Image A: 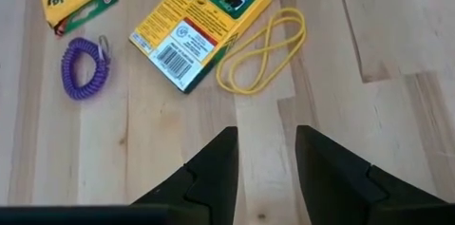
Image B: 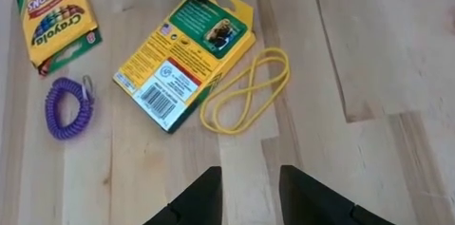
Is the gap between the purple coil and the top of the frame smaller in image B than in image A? no
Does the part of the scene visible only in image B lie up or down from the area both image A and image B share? up
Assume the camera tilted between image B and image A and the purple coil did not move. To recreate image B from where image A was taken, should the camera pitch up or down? up
